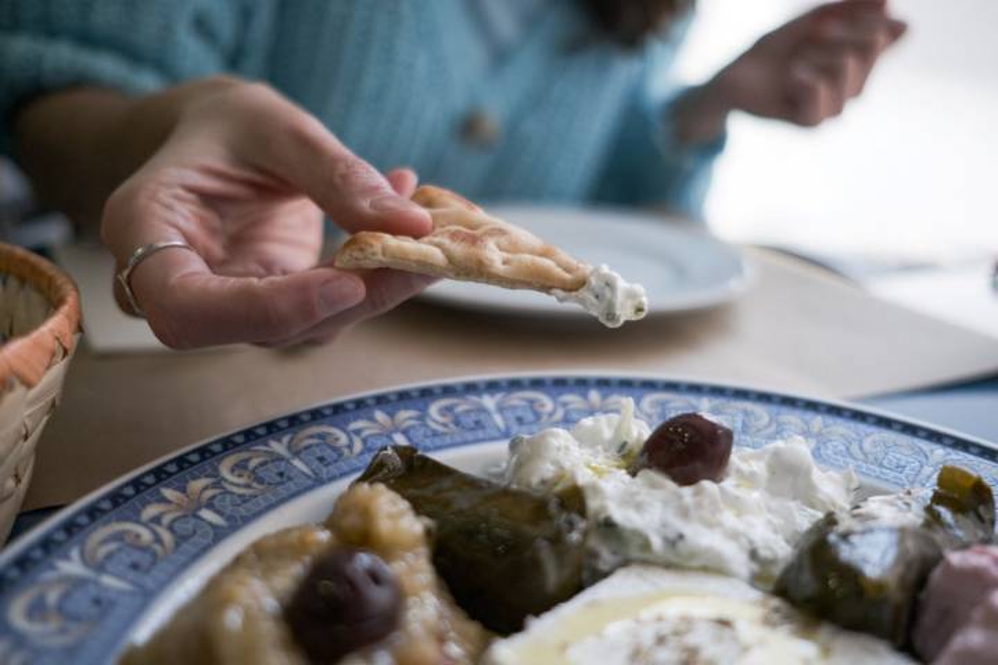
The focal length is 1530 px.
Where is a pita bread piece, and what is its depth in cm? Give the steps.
Position in the image: (492, 258)
Edges: (356, 233), (645, 299)
Apparent size = √((645 − 356)² + (299 − 233)²) = 296 px
Physical size ≈ 7.6 cm
Distance from the camera = focal length × physical size ÷ apparent size = 1530 × 7.6 ÷ 296 = 39.3 cm
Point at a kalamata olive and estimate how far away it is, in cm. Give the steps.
Position in the image: (686, 449)
Edges: (631, 464), (731, 445)
Apparent size = √((731 − 631)² + (464 − 445)²) = 102 px
Physical size ≈ 2.6 cm
Distance from the camera = focal length × physical size ÷ apparent size = 1530 × 2.6 ÷ 102 = 39.0 cm
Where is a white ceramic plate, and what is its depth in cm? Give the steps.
Position in the image: (620, 247)
Edges: (423, 294), (742, 258)
Apparent size = √((742 − 423)² + (294 − 258)²) = 321 px
Physical size ≈ 13.3 cm
Distance from the camera = focal length × physical size ÷ apparent size = 1530 × 13.3 ÷ 321 = 63.4 cm
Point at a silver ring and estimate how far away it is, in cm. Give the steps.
Position in the image: (139, 259)
Edges: (125, 297), (168, 240)
Apparent size = √((168 − 125)² + (297 − 240)²) = 71 px
Physical size ≈ 1.9 cm
Distance from the camera = focal length × physical size ÷ apparent size = 1530 × 1.9 ÷ 71 = 40.9 cm
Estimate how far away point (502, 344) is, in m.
0.54
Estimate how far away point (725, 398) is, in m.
0.46
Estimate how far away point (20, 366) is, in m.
0.35
